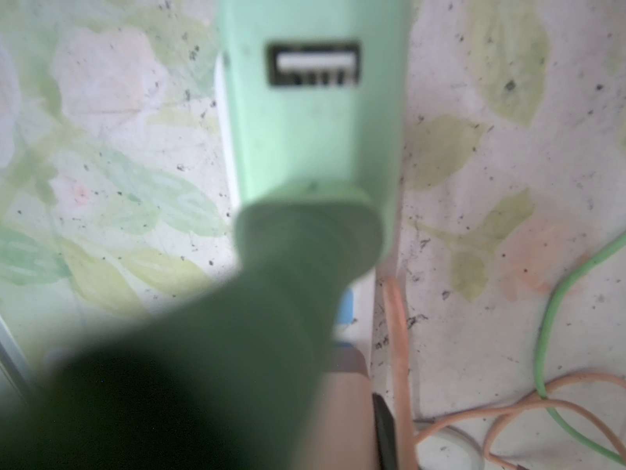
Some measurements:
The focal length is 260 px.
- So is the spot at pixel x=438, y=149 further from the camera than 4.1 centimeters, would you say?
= yes
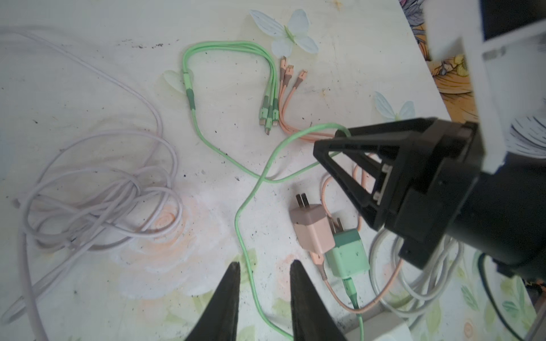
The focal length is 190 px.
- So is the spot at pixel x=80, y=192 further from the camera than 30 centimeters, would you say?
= no
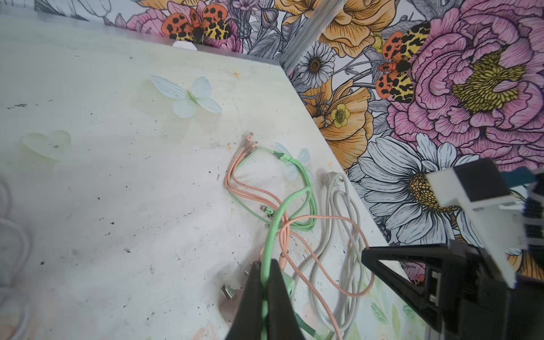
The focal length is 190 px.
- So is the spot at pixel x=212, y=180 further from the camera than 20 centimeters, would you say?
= yes
